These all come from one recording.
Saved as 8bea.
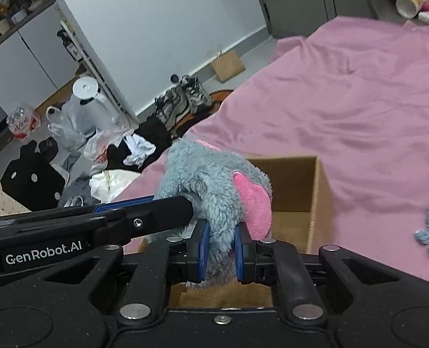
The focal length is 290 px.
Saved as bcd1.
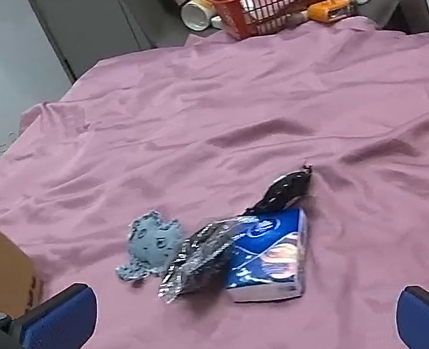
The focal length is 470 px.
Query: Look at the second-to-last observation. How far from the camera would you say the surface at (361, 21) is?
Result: 51.7 cm
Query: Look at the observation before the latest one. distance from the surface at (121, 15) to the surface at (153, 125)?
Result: 53.1 cm
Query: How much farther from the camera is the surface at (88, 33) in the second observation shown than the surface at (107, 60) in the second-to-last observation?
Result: 43.7 cm
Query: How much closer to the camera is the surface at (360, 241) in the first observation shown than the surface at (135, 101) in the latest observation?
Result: 37.0 cm
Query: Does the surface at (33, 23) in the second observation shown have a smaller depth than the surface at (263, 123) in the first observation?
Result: no
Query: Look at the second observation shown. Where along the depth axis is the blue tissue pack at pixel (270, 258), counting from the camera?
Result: 32.7 cm
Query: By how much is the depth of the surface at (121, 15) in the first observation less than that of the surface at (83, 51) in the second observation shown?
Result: 59.8 cm
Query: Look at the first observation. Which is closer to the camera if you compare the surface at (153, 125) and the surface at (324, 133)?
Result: the surface at (324, 133)
